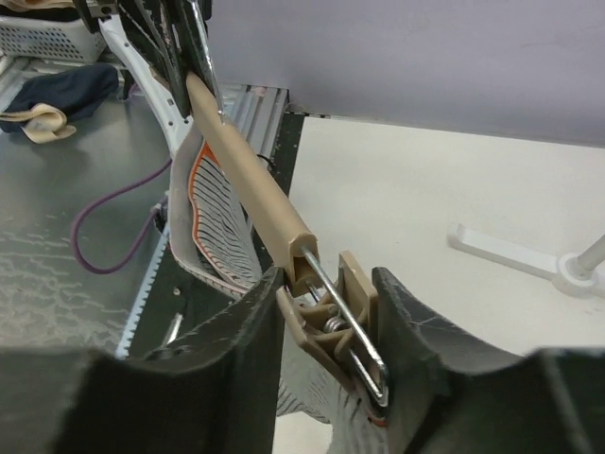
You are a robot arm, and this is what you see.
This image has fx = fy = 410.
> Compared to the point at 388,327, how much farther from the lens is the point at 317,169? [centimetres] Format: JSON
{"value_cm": 58.2}
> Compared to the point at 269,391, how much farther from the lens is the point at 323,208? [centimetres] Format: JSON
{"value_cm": 53.6}
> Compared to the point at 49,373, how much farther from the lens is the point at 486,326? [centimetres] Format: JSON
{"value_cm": 49.4}
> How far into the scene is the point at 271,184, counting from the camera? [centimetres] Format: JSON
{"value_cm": 15.9}
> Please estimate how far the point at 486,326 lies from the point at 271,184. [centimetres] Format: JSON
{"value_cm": 47.6}
